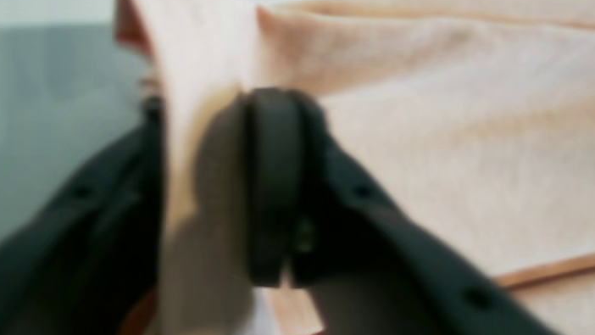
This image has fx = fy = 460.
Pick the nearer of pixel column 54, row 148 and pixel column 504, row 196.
Pixel column 54, row 148

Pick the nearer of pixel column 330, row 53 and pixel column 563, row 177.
Pixel column 330, row 53

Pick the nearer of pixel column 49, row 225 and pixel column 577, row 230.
Pixel column 49, row 225

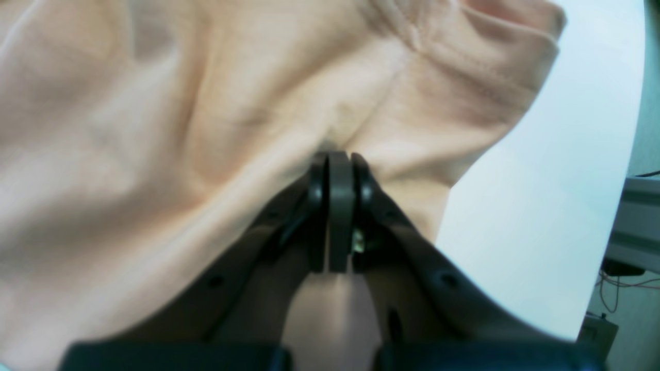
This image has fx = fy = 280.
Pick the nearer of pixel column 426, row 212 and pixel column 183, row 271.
Pixel column 183, row 271

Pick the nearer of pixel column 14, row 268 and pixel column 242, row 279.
Pixel column 242, row 279

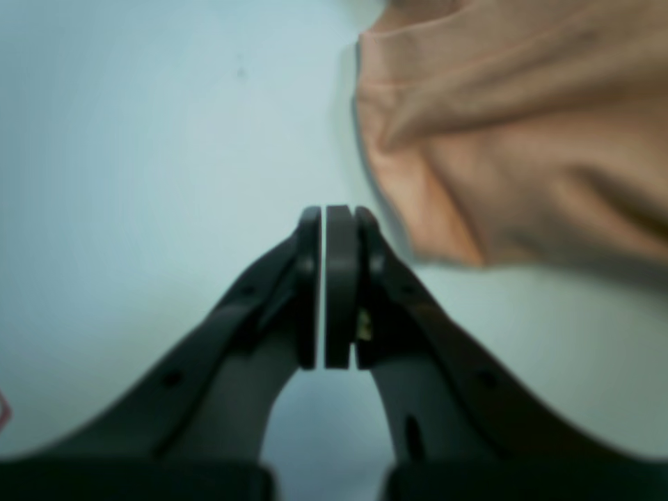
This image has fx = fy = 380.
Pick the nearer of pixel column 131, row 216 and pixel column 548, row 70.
Pixel column 548, row 70

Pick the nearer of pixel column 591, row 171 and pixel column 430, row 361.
Pixel column 430, row 361

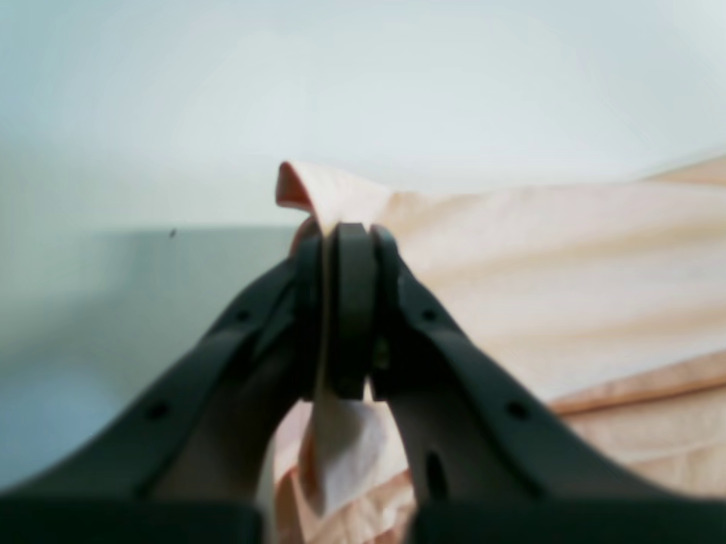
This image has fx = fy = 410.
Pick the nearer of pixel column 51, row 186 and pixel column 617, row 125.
Pixel column 51, row 186

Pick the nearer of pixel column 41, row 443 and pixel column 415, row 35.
Pixel column 41, row 443

